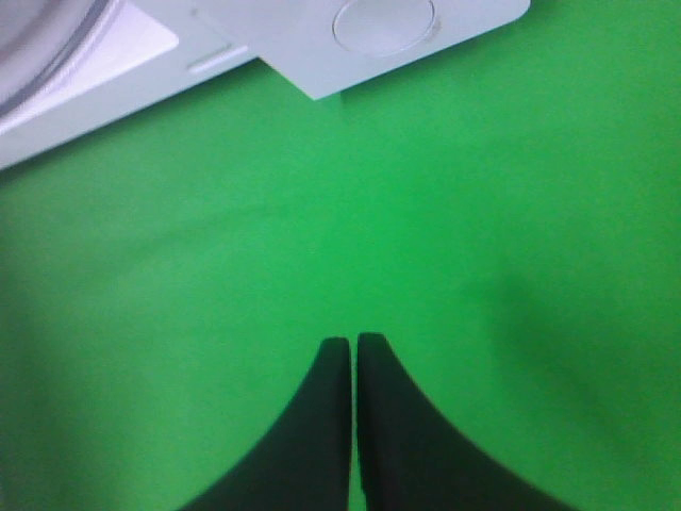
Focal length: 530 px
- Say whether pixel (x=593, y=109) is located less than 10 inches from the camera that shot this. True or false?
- true
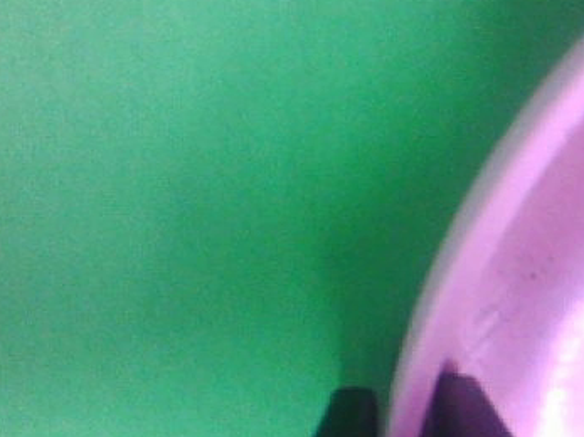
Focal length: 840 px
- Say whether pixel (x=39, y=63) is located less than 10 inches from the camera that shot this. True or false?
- true
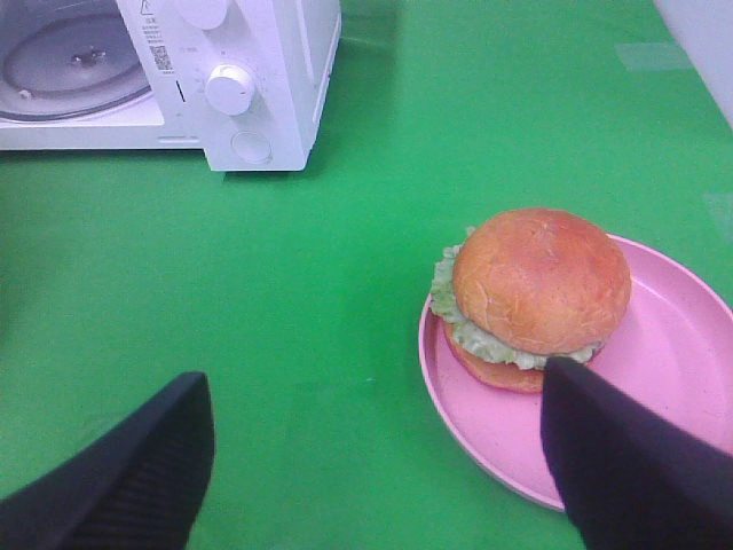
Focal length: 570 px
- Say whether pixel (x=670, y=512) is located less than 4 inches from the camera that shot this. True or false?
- true
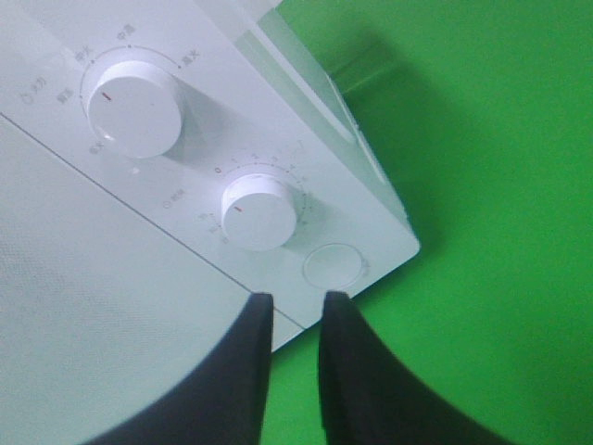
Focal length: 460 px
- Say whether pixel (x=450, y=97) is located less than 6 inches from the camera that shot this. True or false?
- false
